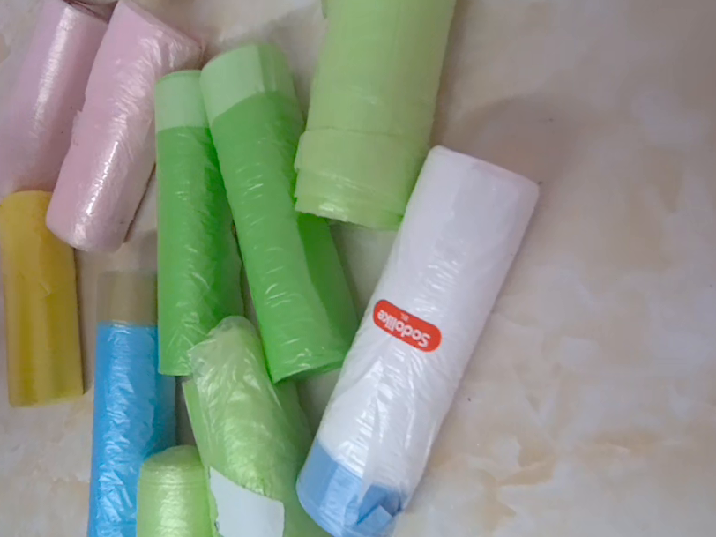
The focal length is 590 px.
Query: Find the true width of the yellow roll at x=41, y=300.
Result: Approximately 1.7 inches.
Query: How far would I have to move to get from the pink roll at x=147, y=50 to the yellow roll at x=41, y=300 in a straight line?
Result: Approximately 6.3 inches.
